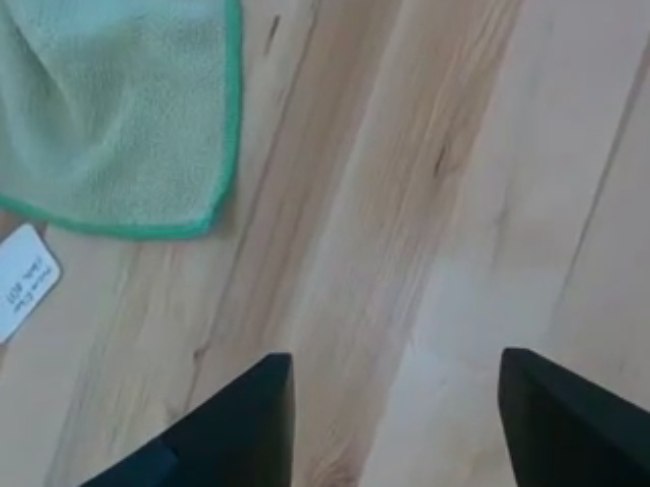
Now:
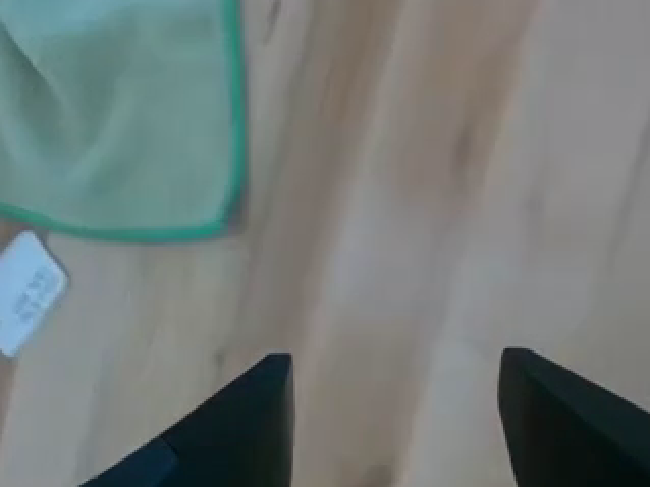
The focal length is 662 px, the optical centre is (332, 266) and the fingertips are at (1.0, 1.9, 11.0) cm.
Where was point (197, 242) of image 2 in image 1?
[185, 241]
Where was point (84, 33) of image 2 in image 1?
[94, 39]
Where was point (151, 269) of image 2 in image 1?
[140, 265]
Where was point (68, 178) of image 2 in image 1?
[68, 175]
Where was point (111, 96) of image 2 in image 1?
[115, 99]
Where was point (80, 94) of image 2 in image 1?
[87, 96]
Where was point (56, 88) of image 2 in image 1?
[64, 90]
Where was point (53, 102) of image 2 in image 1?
[61, 103]
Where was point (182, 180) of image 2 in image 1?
[175, 181]
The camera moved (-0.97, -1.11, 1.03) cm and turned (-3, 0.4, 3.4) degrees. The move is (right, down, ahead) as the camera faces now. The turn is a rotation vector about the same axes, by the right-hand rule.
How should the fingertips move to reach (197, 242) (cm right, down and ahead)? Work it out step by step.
Match in image 1: (185, 241)
Lens distortion: small
Corrected for the turn = (185, 241) rotated by (3, -0.4, -3.4) degrees = (177, 215)
Disparity in y = 215 − 242 = -27 px
Pixels from centre = 215 − 266 = -51 px
Depth = (focal length × move down − pixels from centre × move ahead) ÷ disparity = (662 × (-1.11) − (-51) × 1.03) ÷ (-27) = (-734.82 − (-52.53)) ÷ (-27) = -682.29 ÷ (-27) = 25.3 cm
Right of the camera = (x − centre x) × depth ÷ focal length = (197 − 332) × 25.3 ÷ 662 = -5.2 cm
Down from the camera = (y − centre y) × depth ÷ focal length = (242 − 266) × 25.3 ÷ 662 = -0.9 cm
From the fingertips = (right, down, depth) − fingertips = (-5.2, -0.9, 25.3) − (1.0, 1.9, 11.0) = (-6.2, -2.8, 14.3) cm
Is that point where the fingertips would close? no
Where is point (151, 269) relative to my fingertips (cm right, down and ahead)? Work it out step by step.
Match in image 1: (140, 265)
Lens distortion: small
Corrected for the turn = (140, 265) rotated by (3, -0.4, -3.4) degrees = (134, 242)
Disparity in y = 242 − 269 = -27 px
Pixels from centre = 242 − 266 = -24 px
Depth = (focal length × move down − pixels from centre × move ahead) ÷ disparity = (662 × (-1.11) − (-24) × 1.03) ÷ (-27) = (-734.82 − (-24.72)) ÷ (-27) = -710.1 ÷ (-27) = 26.3 cm
Right of the camera = (x − centre x) × depth ÷ focal length = (151 − 332) × 26.3 ÷ 662 = -7.2 cm
Down from the camera = (y − centre y) × depth ÷ focal length = (269 − 266) × 26.3 ÷ 662 = 0.1 cm
From the fingertips = (right, down, depth) − fingertips = (-7.2, 0.1, 26.3) − (1.0, 1.9, 11.0) = (-8.2, -1.8, 15.3) cm
Is that point where the fingertips would close? no
